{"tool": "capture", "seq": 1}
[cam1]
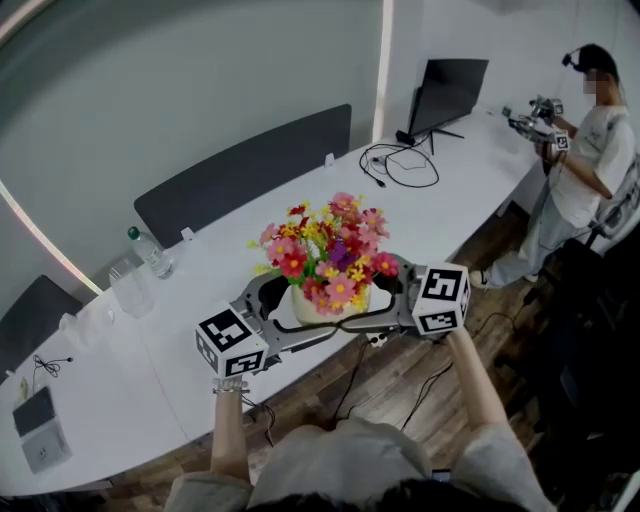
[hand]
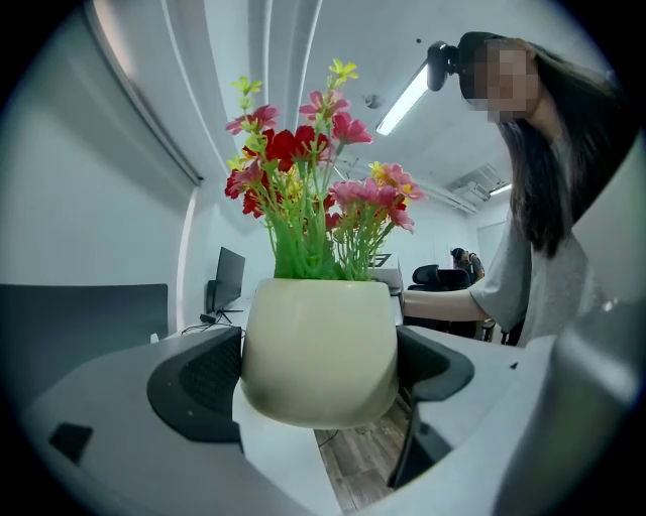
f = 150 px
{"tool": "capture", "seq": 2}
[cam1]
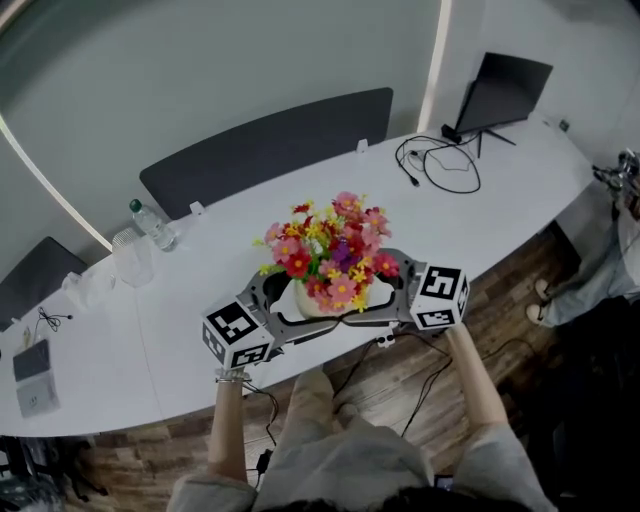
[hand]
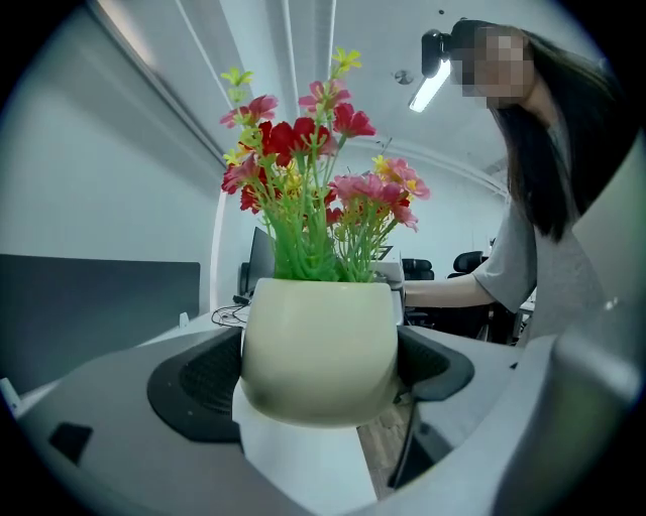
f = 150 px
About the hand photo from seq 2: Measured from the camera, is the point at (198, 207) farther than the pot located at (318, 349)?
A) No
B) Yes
B) Yes
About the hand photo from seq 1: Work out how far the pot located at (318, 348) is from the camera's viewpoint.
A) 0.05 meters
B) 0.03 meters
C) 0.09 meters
A) 0.05 meters
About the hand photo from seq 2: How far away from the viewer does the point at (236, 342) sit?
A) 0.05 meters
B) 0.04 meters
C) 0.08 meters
C) 0.08 meters
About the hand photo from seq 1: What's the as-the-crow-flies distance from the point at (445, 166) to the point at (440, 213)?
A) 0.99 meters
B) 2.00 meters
A) 0.99 meters
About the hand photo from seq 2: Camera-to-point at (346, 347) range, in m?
0.06 meters
